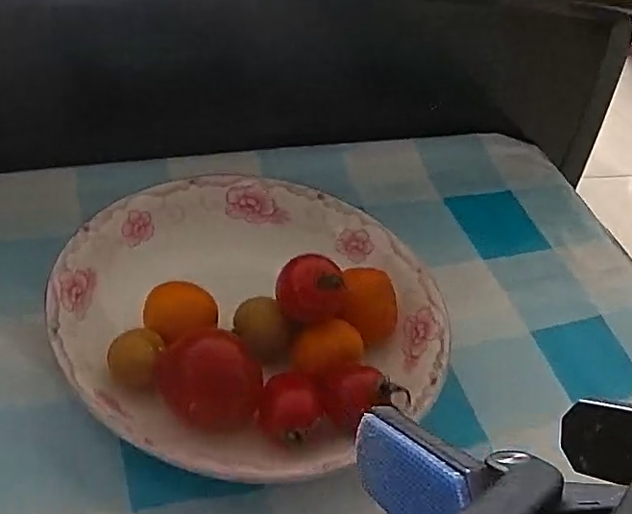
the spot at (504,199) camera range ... 0.48 m
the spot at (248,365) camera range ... 0.29 m
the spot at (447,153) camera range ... 0.49 m
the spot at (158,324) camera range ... 0.31 m
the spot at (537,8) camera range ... 0.45 m
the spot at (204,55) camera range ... 0.39 m
